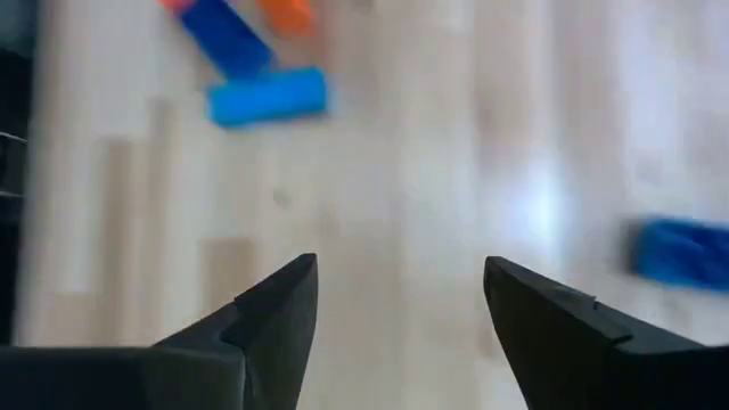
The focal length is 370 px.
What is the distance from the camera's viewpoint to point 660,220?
0.596ft

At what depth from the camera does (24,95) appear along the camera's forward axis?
0.896 ft

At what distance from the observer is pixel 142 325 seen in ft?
0.802

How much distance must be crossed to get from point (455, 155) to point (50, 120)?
297 mm

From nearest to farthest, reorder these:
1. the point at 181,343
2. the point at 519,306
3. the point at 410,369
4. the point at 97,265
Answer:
1. the point at 181,343
2. the point at 519,306
3. the point at 410,369
4. the point at 97,265

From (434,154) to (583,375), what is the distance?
0.172m

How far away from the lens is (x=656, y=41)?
210 mm

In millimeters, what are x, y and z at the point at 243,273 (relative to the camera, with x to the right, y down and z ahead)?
(-83, 43, 236)

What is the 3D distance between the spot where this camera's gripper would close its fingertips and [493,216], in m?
0.122

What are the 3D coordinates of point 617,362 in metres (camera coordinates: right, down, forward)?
(0.038, 0.024, 0.056)

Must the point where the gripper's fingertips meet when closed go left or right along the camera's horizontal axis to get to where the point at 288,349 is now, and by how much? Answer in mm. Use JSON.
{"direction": "left", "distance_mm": 28}

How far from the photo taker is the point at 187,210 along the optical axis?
247 millimetres

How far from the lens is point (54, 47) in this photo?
278 millimetres

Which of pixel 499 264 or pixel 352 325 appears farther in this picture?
pixel 352 325

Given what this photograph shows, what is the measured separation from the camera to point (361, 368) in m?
0.218

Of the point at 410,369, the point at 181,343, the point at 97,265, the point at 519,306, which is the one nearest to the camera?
the point at 181,343

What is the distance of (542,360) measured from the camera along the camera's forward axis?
7.6 centimetres

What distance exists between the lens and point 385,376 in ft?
0.707

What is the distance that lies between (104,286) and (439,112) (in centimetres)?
25.4

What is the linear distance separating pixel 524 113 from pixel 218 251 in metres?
0.210

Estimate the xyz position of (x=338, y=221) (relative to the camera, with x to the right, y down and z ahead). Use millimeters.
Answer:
(-20, 9, 229)

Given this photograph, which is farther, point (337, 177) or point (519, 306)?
point (337, 177)

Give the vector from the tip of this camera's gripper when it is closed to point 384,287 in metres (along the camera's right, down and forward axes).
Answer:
(-0.003, 0.029, 0.112)

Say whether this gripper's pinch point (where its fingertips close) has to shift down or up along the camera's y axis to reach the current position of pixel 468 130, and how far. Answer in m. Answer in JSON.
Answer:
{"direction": "up", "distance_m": 0.065}

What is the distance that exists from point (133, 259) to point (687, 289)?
0.336 meters

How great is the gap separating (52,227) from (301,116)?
0.656 ft

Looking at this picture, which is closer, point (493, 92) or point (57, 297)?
point (493, 92)
